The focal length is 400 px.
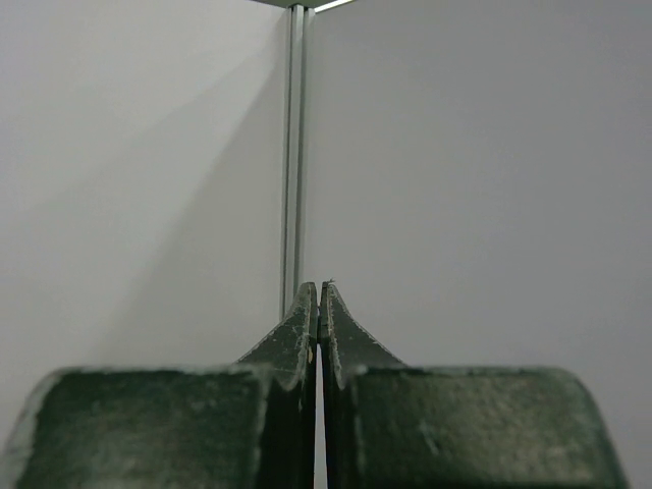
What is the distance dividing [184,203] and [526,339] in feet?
1.502

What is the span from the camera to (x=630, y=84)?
0.306 metres

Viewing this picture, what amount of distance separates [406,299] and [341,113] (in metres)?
0.271

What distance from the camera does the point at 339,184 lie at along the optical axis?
1.882ft

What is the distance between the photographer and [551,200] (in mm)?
353

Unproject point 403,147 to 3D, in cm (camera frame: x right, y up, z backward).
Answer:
(9.6, 11.8, -48.0)

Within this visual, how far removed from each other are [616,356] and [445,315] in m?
0.166

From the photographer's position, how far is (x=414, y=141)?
46.8 centimetres

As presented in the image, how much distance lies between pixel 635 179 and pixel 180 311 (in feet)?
1.884

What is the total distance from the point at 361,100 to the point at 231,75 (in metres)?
0.184

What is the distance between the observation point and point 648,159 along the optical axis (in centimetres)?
30.0

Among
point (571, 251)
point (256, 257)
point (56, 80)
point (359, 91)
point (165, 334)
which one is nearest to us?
point (571, 251)

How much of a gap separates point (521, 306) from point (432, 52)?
0.288m

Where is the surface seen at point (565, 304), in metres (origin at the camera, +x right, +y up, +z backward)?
(0.211, -0.052, -0.345)

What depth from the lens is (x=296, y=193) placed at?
645 mm

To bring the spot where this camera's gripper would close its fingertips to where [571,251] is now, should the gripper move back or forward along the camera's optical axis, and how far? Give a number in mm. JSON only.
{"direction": "forward", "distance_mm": 192}

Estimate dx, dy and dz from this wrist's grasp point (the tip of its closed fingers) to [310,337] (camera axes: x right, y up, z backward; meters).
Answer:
(-0.001, -0.004, 0.054)

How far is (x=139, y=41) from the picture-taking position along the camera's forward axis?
47.1 cm

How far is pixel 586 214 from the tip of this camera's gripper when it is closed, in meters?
0.291

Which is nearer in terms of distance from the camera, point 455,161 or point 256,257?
point 455,161

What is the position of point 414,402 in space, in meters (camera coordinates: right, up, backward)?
(0.007, -0.013, -0.033)

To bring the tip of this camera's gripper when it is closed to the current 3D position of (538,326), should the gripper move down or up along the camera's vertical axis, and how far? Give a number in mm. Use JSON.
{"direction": "down", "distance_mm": 57}

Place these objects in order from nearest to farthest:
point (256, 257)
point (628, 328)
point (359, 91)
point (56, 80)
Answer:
point (628, 328) → point (56, 80) → point (359, 91) → point (256, 257)

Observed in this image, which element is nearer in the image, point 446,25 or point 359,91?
point 446,25

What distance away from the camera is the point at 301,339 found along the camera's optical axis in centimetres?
9.4

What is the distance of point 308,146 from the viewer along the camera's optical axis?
2.043 feet

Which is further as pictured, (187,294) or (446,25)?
(187,294)
